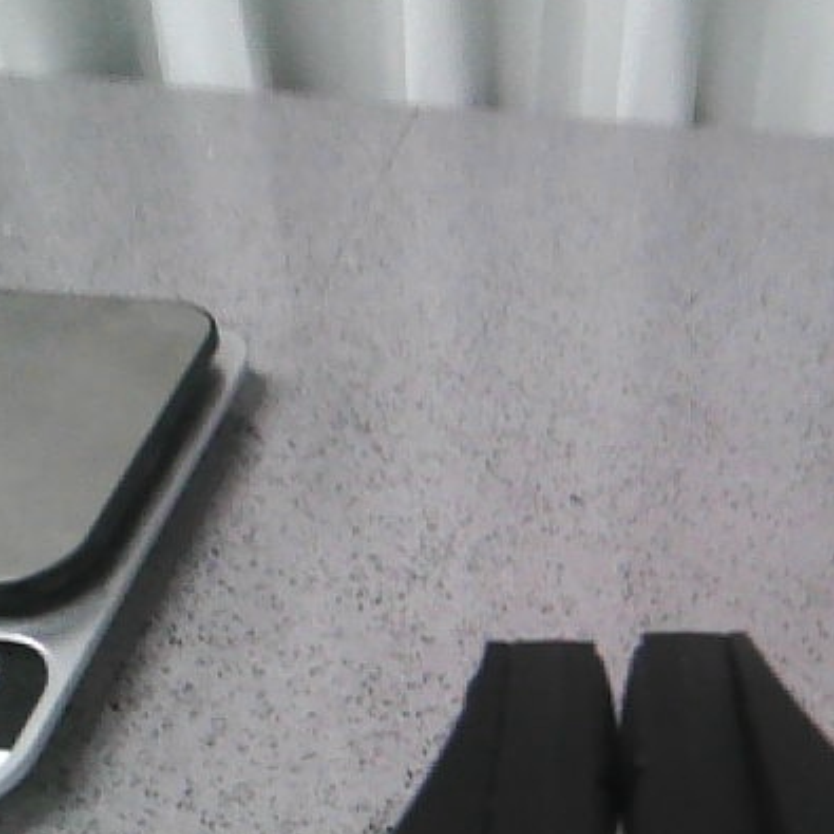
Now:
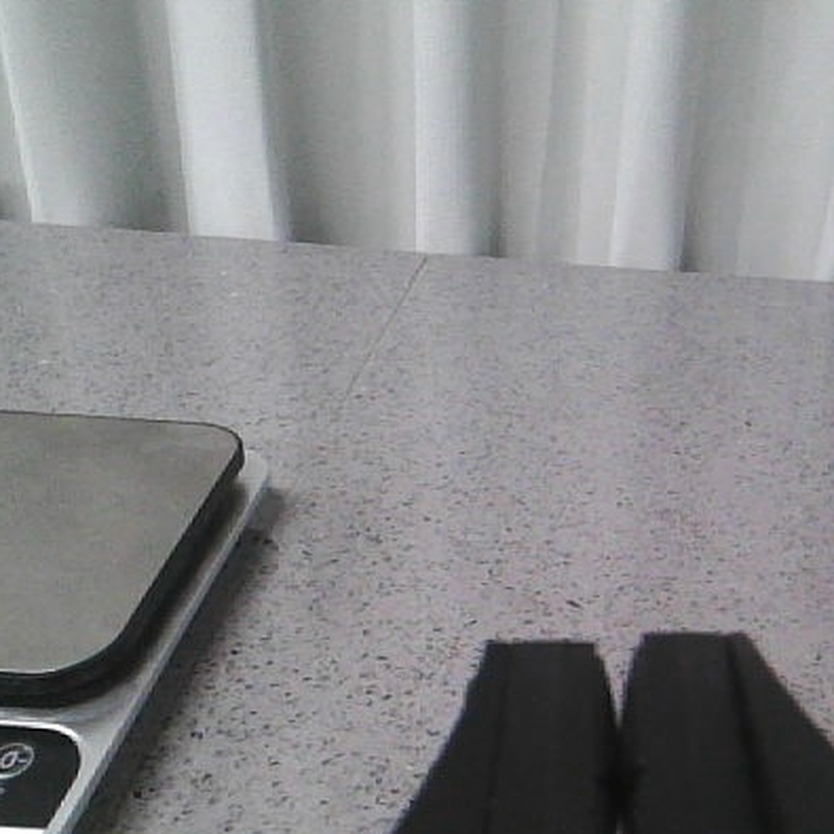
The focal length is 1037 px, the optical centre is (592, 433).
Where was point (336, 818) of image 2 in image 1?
[325, 731]
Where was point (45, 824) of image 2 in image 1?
[11, 745]
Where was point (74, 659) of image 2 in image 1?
[38, 566]
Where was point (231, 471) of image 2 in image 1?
[205, 354]
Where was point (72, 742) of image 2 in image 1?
[39, 655]
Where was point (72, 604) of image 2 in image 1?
[34, 506]
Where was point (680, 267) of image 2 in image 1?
[693, 121]
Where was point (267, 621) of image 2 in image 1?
[250, 518]
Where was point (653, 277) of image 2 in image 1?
[663, 134]
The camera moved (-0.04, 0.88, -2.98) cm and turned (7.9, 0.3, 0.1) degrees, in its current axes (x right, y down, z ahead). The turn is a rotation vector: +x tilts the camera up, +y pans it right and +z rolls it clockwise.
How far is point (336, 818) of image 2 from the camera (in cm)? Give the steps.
In image 1: (325, 731)
Lens distortion: small
Without the rotation = (325, 731) rotated by (-7.9, -0.3, -0.1) degrees = (306, 894)
Shift in y = 894 - 818 = 76 px
Pixels from centre = 894 - 433 = 461 px
Depth = (focal length · move down - pixels from centre · move ahead) / shift = (1037 · 0.88 - 461 · (-2.98)) / 76 = (912.56 - (-1373.78)) / 76 = 2286.34 / 76 = 30.1 cm
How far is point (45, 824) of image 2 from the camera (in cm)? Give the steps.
In image 1: (11, 745)
Lens distortion: small
Without the rotation = (11, 745) rotated by (-7.9, -0.3, -0.1) degrees = (-27, 911)
Shift in y = 911 - 824 = 87 px
Pixels from centre = 911 - 433 = 478 px
Depth = (focal length · move down - pixels from centre · move ahead) / shift = (1037 · 0.88 - 478 · (-2.98)) / 87 = (912.56 - (-1424.44)) / 87 = 2337 / 87 = 26.9 cm
